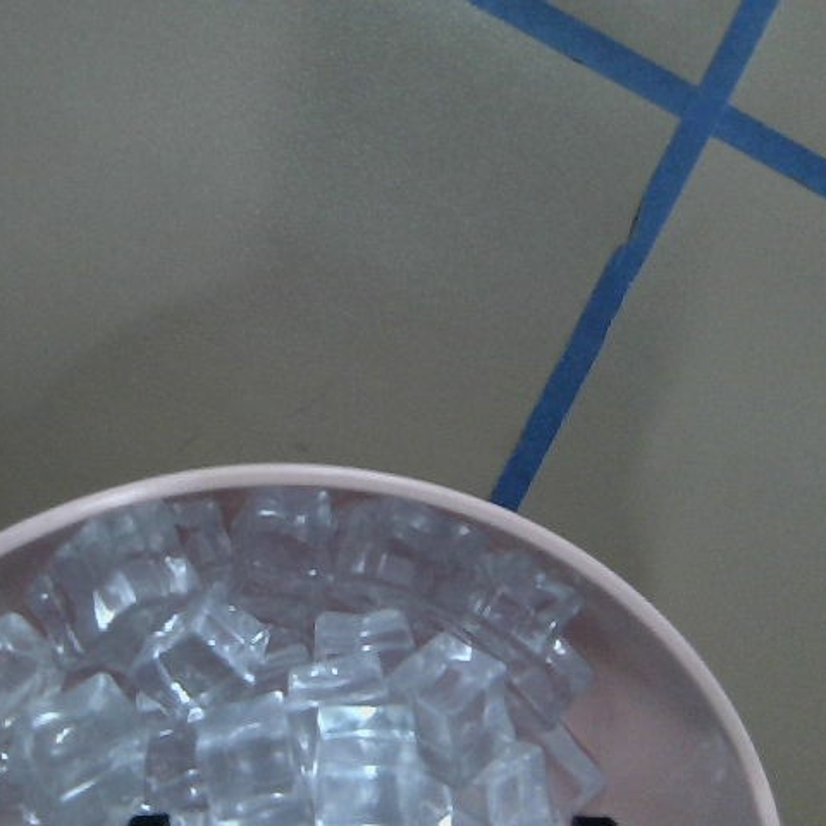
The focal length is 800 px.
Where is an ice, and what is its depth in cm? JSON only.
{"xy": [78, 744], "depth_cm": 18.1}
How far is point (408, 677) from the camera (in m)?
0.182
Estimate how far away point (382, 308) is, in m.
0.232
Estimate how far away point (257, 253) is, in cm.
22.7
